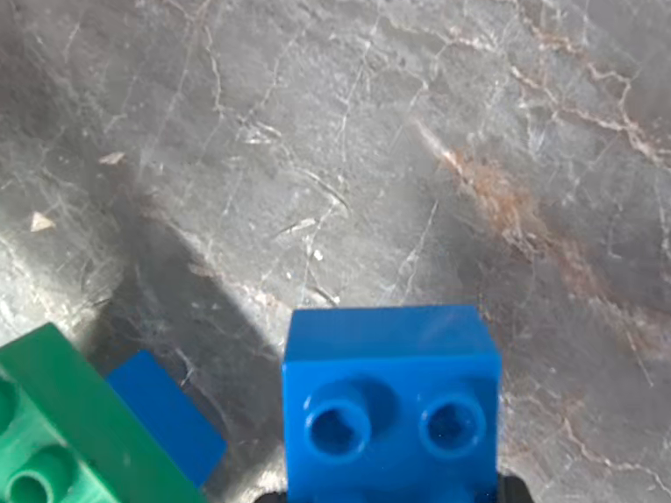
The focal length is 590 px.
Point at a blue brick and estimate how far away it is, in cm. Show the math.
Position in the image: (392, 377)
Endpoints: (288, 486), (496, 481)
Apparent size = sqrt((496 - 288)^2 + (486 - 481)^2) = 208 px
Real size ≈ 3.1 cm
Depth = focal length * real size / apparent size = 590 * 3.1 / 208 = 8.8 cm
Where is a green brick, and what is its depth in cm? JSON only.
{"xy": [47, 482], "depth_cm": 10.7}
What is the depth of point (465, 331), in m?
0.09
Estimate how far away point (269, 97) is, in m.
0.14
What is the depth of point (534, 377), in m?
0.14
